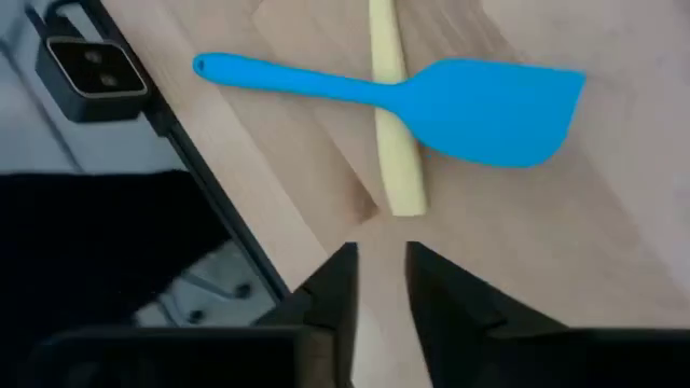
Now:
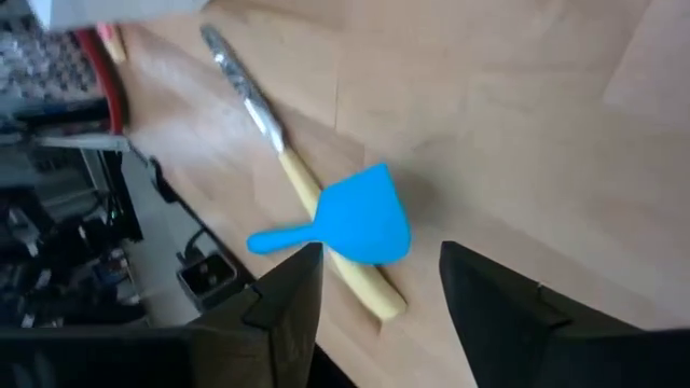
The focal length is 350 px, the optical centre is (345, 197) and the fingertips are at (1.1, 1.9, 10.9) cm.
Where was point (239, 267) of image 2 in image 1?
[150, 83]
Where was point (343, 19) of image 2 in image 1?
out of view
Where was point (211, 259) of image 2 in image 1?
[109, 52]
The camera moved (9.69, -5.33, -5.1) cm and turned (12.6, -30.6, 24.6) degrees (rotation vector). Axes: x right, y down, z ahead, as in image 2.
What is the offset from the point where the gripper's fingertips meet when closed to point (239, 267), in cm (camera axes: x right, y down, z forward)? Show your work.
Same point in image 1: (150, 83)
Lens distortion: small
Without the rotation = (150, 83) rotated by (-12.6, 30.6, -24.6) degrees = (343, 212)
Parallax in x = 343 - 239 = 104 px
Pixels from centre = 343 - 345 = -2 px
Depth = (focal length × move right - pixels from centre × move ahead) / parallax = (350 × 9.69 - (-2) × (-5.1)) / 104 = (3391.5 - 10.2) / 104 = 3381.3 / 104 = 32.5 cm
Right of the camera = (x - centre x) × depth / focal length = (239 - 345) × 32.5 / 350 = -9.8 cm
Down from the camera = (y - centre y) × depth / focal length = (267 - 197) × 32.5 / 350 = 6.5 cm
From the fingertips = (right, down, depth) - fingertips = (-9.8, 6.5, 32.5) - (1.1, 1.9, 10.9) = (-10.9, 4.6, 21.6) cm
Is that point where the fingertips would close? no
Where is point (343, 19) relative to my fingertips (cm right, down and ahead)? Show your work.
Same point in image 1: out of view, so can't triangulate
Depth by eye ≈ 14.0 cm
Right of the camera = (x - centre x) × depth / focal length = (343 - 345) × 14.0 / 350 = -0.1 cm
Down from the camera = (y - centre y) × depth / focal length = (19 - 197) × 14.0 / 350 = -7.1 cm
From the fingertips = (right, down, depth) - fingertips = (-0.1, -7.1, 14.0) - (1.1, 1.9, 10.9) = (-1.2, -9.0, 3.1) cm
Is that point where the fingertips would close? no
